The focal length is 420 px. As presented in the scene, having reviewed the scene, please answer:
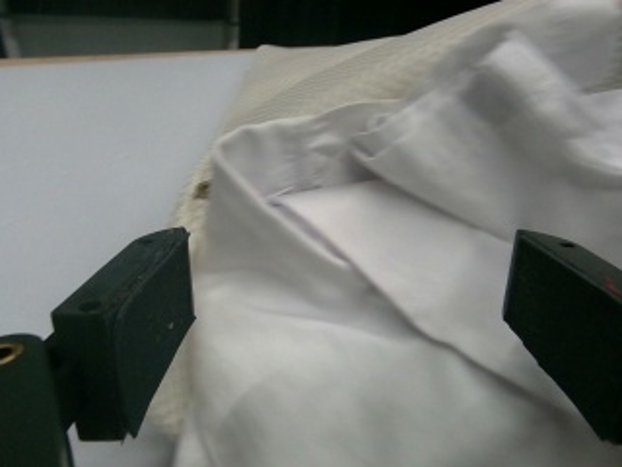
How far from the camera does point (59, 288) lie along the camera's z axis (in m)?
0.178

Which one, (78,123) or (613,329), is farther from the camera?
(78,123)

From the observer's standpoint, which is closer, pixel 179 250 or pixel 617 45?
pixel 179 250

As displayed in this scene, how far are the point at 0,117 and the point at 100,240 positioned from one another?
5.92 inches

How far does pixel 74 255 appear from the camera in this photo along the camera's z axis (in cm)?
19.4

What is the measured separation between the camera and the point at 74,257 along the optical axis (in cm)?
19.3

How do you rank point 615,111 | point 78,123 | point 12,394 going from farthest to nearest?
1. point 78,123
2. point 615,111
3. point 12,394

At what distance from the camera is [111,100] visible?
1.058ft

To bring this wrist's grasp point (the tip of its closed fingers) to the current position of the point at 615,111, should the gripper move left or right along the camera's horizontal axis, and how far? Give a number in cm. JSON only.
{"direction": "right", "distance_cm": 7.7}

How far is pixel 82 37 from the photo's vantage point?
54.68 inches

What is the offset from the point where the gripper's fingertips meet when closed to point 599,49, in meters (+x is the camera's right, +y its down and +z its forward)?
(0.084, -0.062, 0.025)

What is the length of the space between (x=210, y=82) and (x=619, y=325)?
37.8cm

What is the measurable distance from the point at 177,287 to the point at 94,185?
0.179 meters

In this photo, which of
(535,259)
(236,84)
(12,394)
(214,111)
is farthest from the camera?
(236,84)

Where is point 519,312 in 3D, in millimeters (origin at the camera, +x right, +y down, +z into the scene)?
(47, 18, 94)

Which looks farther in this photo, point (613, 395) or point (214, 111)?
point (214, 111)

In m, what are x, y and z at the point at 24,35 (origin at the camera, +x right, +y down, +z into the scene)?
(-0.896, -0.617, 1.304)

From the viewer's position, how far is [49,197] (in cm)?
22.3

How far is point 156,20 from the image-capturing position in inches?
58.00

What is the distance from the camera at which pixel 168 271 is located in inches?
3.29

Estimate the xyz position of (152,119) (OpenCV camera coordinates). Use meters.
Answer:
(-0.117, -0.084, 0.309)

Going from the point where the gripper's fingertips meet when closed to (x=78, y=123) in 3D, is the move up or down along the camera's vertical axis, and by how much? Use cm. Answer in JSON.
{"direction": "up", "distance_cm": 7.8}

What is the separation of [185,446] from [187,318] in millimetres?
63

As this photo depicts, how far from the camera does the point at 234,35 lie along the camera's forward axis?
1.621m

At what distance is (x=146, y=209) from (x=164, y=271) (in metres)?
0.160

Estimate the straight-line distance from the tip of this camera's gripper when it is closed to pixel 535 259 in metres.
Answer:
0.044

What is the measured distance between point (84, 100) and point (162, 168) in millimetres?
112
